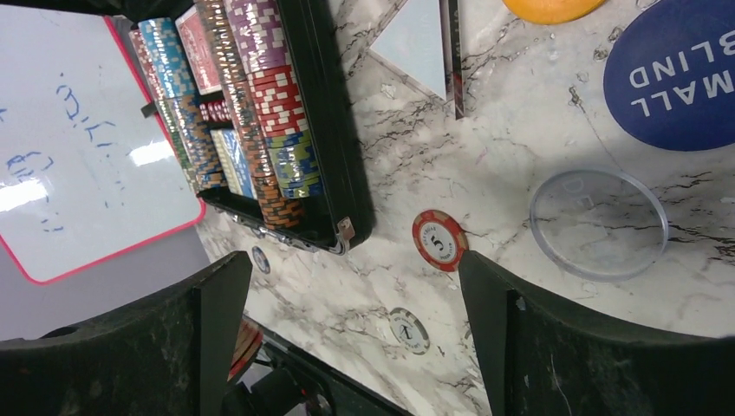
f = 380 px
**Which is closer: the point at (197, 152), the point at (707, 91)?**
the point at (707, 91)

**How far off is the point at (201, 61) from whoever took this picture in millimeters?**
Estimated at 322mm.

**Which sits closer to the camera, the point at (410, 362) or the point at (656, 52), in this frame?**
The point at (656, 52) is in front.

**Tell me the distance between the point at (707, 91) and the point at (692, 164). (Unit: millimeters)**
Roughly 24mm in a straight line.

**What's the distance to the point at (119, 380) from the camera position in millimeters?**
Estimated at 70mm.

**the depth at the point at (692, 164) in millimeters?**
Maybe 123mm.

